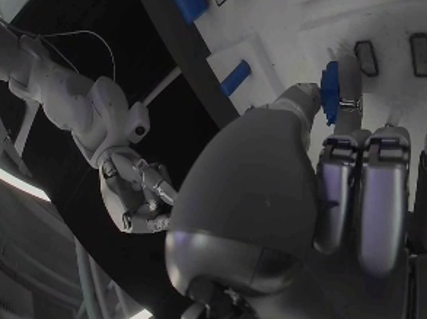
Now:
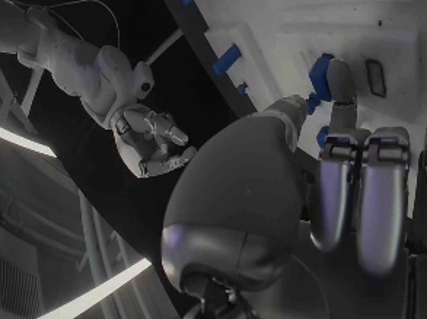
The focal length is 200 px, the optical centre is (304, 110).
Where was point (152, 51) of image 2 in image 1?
[144, 96]
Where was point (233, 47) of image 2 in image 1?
[242, 64]
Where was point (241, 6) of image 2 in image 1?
[252, 16]
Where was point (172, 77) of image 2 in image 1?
[169, 120]
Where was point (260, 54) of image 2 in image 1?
[272, 69]
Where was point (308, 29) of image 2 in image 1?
[338, 19]
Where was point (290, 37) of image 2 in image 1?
[316, 33]
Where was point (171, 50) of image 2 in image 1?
[167, 92]
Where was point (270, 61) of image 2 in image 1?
[284, 75]
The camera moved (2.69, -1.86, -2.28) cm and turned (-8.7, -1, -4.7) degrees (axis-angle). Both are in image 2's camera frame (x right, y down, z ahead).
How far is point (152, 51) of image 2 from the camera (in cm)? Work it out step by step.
Same point in image 1: (144, 96)
Lens distortion: too large to triangulate
Depth by eye ~ 118.5 cm
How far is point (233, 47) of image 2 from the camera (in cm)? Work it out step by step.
Same point in image 1: (242, 64)
Lens distortion: too large to triangulate
Depth by eye ~ 24.1 cm
